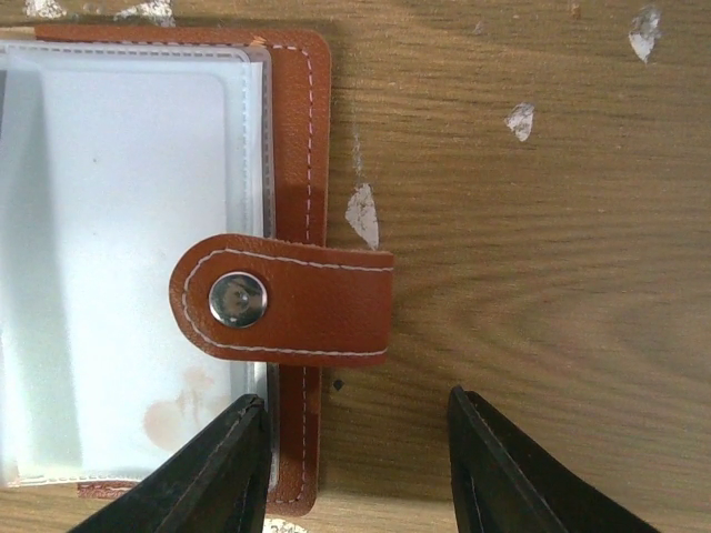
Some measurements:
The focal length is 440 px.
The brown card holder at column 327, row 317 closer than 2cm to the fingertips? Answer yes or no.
No
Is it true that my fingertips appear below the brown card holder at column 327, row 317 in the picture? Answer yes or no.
Yes
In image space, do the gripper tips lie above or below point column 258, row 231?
Below
